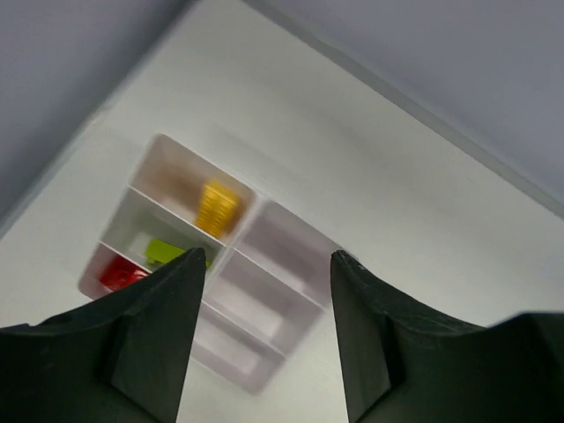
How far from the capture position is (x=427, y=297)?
0.423 meters

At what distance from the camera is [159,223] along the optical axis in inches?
14.87

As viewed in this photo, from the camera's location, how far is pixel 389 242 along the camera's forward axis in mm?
428

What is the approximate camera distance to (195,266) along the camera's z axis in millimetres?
133

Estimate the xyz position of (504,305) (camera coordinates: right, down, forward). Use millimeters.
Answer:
(292, 114, 440)

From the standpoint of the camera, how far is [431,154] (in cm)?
46.3

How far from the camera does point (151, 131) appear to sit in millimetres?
400

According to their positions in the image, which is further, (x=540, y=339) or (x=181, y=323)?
(x=181, y=323)

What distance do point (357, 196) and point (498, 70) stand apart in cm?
21.0

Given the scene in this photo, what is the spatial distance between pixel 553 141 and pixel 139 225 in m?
0.508

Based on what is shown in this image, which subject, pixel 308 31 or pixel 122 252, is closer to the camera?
pixel 122 252

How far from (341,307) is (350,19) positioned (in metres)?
0.424

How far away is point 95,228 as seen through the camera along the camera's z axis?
370 millimetres

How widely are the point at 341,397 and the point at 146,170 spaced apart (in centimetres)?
31.6

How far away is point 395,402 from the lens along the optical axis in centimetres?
6.8

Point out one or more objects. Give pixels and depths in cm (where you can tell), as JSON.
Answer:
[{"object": "yellow lego", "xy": [218, 207], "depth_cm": 31.2}, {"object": "tray", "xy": [280, 241]}]

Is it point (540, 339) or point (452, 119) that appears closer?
point (540, 339)

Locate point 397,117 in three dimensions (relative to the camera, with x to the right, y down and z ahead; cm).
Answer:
(16.1, -13.5, 46.4)
